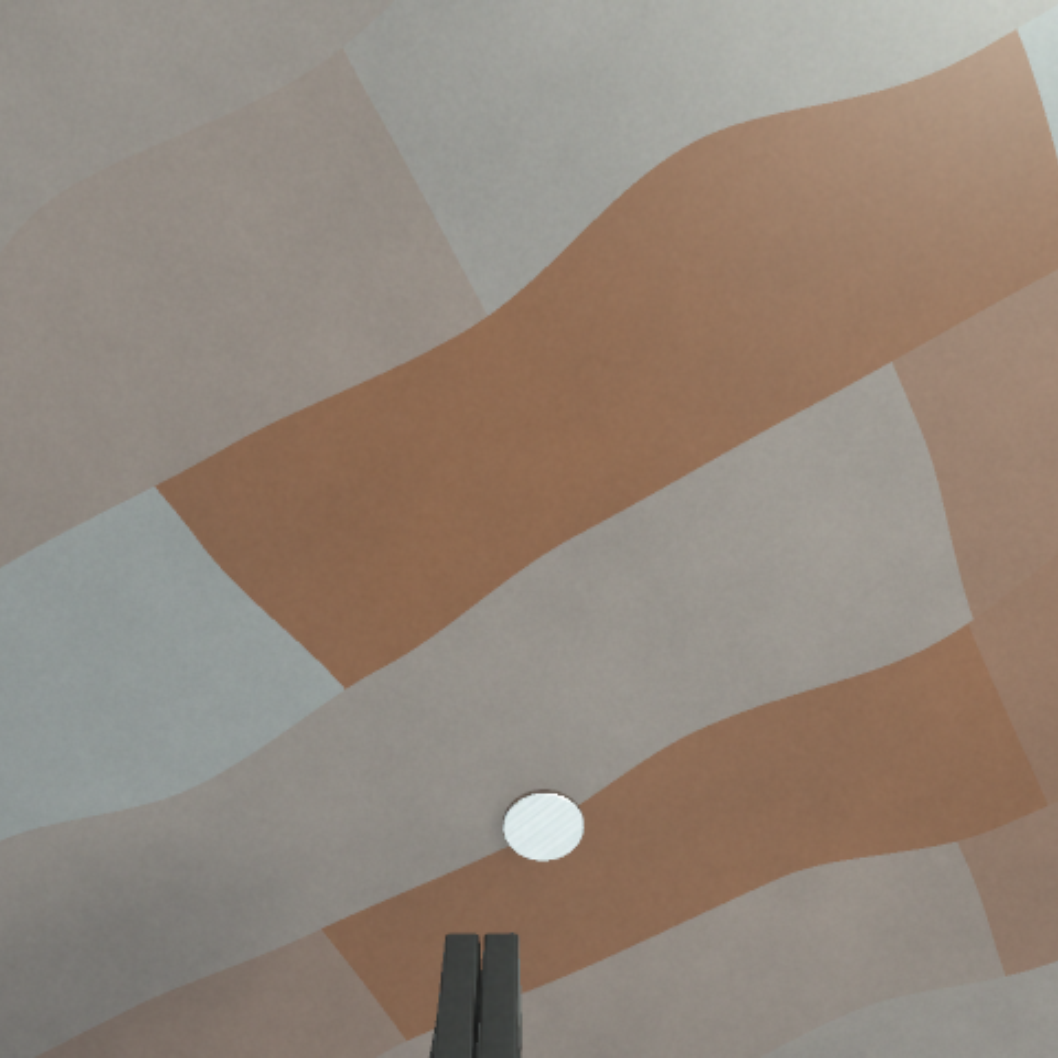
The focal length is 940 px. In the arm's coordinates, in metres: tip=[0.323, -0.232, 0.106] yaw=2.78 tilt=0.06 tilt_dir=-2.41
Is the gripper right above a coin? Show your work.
Coin: pixel (543, 825)
Going straight down, the gripper lands at: (492, 688)
Gap right in the image ≈ 0.011 m
Gap up in the image ≈ -0.038 m
Image right, in the arm's axes = (cos(yaw), sin(yaw)) = (cos(2.78), sin(2.78)) = (-0.935, 0.354)
Image up, in the arm's axes = (-sin(yaw), cos(yaw)) = (-0.354, -0.935)
Move = gap right * image right + gap up * image up = 0.011 * (-0.935, 0.354) + (-0.038) * (-0.354, -0.935) = (0.003, 0.039) m
Target = tip + move = (0.323, -0.232) + (0.003, 0.039) = (0.326, -0.193) m
Length of the move = sqrt(0.003^2 + 0.039^2) = 0.039 m
Lined up (within 0.02 m)? 0.039 >= 0.02, so no
